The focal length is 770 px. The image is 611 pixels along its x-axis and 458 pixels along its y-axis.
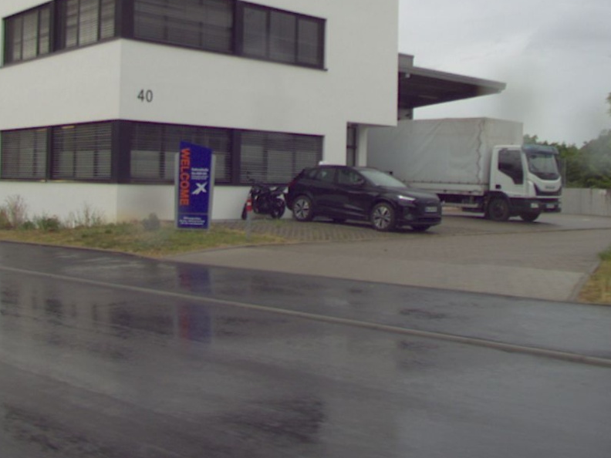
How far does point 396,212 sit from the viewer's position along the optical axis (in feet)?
64.0

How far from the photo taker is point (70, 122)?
21.2m

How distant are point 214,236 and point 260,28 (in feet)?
42.9

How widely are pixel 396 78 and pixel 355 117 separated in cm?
261

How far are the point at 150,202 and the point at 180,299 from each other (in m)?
3.98

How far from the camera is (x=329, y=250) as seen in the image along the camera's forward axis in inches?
606

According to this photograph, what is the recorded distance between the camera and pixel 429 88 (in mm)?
36418

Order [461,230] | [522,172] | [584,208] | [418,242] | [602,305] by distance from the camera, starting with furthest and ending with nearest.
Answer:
[584,208]
[522,172]
[461,230]
[418,242]
[602,305]

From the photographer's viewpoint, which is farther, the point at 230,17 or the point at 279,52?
the point at 279,52

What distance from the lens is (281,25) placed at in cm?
2710

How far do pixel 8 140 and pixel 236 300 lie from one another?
9650mm

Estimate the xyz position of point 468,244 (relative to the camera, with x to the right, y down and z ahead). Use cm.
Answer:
(355, 30, 1752)

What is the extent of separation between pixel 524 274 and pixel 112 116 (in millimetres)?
12189

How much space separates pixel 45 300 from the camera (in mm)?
22485

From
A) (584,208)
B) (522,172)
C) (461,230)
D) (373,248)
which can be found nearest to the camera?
(373,248)

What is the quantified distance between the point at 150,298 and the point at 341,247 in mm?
6725

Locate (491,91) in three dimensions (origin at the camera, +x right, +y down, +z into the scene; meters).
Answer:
(8.96, -6.52, 38.08)

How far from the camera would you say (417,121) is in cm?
2847

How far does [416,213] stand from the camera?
1955 cm

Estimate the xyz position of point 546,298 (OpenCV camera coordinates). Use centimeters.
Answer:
(284, 79, 961)

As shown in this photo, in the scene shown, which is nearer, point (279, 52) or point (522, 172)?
point (279, 52)

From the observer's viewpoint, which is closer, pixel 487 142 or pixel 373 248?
pixel 373 248

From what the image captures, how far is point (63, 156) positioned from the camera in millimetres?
22048
